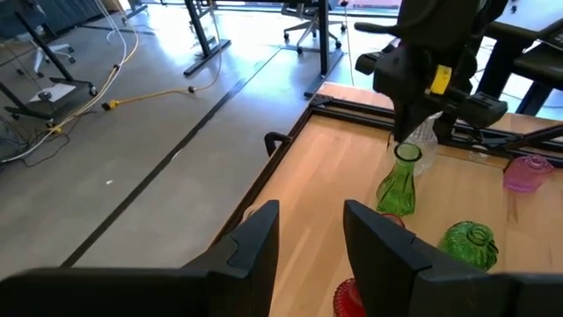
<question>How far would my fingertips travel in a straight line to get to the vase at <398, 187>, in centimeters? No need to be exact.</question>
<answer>37</answer>
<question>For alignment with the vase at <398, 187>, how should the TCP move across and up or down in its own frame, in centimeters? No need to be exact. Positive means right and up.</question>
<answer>16, -13</answer>
